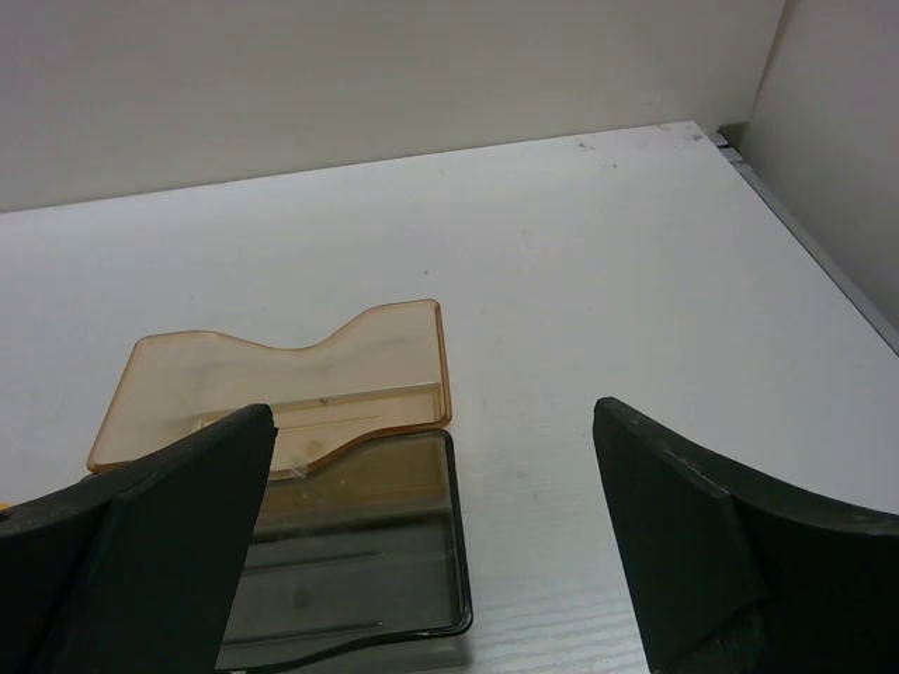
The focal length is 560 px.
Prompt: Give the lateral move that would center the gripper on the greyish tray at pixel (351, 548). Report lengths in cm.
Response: left: 4.3 centimeters

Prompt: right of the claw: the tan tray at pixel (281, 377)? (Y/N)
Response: N

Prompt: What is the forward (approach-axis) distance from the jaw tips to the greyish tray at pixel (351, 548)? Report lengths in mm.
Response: around 14 millimeters

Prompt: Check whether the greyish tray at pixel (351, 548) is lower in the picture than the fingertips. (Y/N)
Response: Y

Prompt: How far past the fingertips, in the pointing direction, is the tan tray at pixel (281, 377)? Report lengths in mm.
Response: around 124 millimeters

